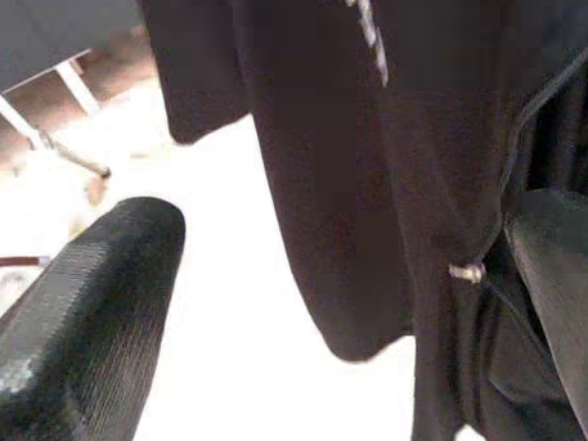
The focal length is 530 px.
The point at (210, 436) sits 89.1 centimetres from the camera.
The point at (547, 322) sits 8.8 centimetres from the camera.
The camera is separated from the point at (49, 319) by 6.4 centimetres.
The picture puts the point at (102, 235) at a depth of 8.2 centimetres.
The Euclidean distance from the point at (210, 436) to the point at (81, 431) measures 89.7 centimetres.
